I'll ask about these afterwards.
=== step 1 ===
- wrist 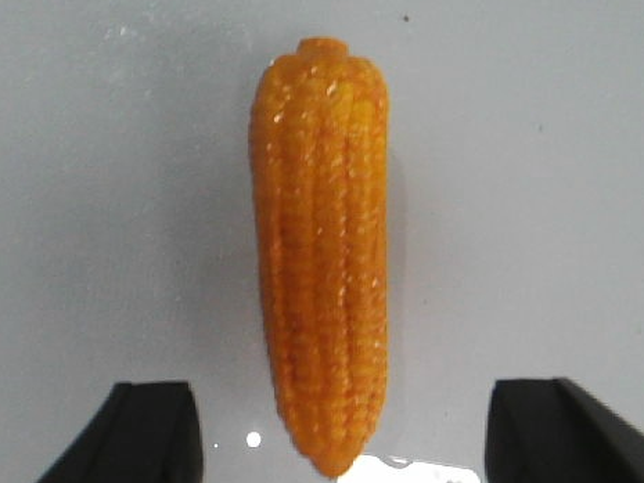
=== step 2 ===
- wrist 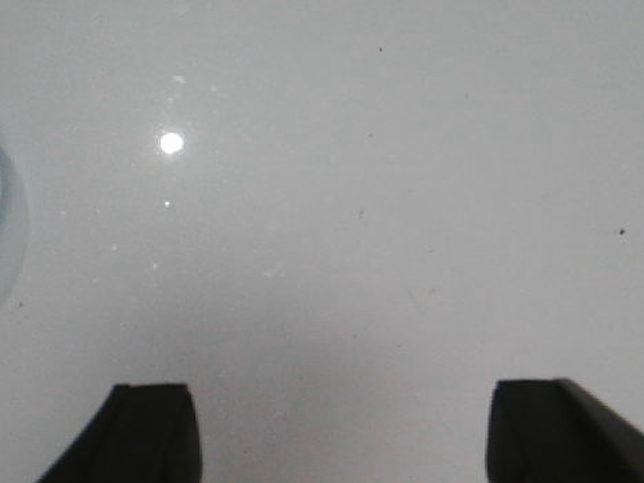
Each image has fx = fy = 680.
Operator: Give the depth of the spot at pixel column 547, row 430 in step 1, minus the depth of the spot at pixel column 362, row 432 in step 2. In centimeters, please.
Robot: -25.9 centimetres
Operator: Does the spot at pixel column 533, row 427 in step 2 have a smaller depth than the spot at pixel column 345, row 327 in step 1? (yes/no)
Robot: Yes
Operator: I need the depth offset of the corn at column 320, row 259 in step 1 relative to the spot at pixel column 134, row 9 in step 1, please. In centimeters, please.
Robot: -4.3 centimetres
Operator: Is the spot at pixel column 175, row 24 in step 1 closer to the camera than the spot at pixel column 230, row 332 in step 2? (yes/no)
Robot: Yes
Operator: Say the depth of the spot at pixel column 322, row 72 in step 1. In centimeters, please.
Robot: 21.0 centimetres
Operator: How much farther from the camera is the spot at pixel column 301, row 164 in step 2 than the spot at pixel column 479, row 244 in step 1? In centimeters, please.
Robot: 16.5 centimetres
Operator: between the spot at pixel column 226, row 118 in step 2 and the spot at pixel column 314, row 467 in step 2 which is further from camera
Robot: The spot at pixel column 226, row 118 in step 2
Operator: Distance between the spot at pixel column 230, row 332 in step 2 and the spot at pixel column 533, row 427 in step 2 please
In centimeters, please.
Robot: 29.2 centimetres
